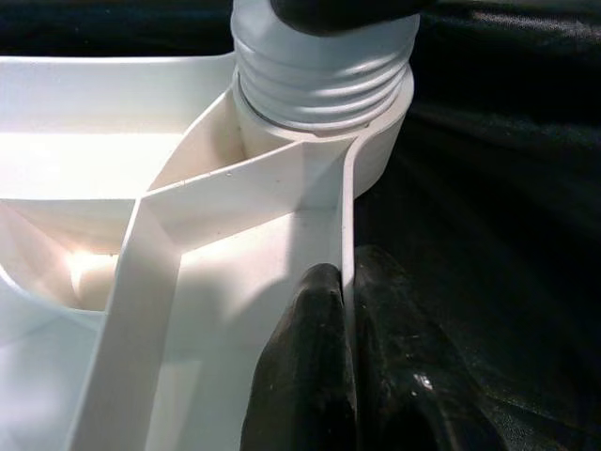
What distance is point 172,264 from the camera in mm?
140

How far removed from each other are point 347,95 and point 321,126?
13 mm

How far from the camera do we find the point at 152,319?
0.400 feet

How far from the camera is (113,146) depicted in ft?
0.635

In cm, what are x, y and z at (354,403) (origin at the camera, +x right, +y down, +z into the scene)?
(0.8, 2.8, 6.1)

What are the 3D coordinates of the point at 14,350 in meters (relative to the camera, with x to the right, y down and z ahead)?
(-0.103, 0.044, 0.136)

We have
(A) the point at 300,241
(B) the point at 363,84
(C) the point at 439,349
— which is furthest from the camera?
(A) the point at 300,241

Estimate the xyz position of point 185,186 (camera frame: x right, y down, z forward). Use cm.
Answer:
(-3.7, -1.3, 12.0)

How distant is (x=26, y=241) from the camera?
0.142m

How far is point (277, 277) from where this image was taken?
13.5 cm

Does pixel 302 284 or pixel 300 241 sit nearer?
pixel 302 284

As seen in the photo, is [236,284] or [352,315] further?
[236,284]

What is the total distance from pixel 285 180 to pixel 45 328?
0.102m

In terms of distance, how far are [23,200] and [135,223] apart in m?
0.047

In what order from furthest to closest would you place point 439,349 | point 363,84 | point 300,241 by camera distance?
point 300,241 > point 363,84 > point 439,349

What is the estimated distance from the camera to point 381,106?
11.3cm

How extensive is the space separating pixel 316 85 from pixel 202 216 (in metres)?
0.060

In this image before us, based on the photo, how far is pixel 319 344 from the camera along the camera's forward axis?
6.2 cm

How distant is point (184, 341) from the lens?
0.127 m

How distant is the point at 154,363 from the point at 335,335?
81 millimetres

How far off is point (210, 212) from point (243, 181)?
1.8 cm

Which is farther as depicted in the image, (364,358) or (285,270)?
(285,270)

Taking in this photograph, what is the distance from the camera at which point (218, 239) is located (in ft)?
0.482
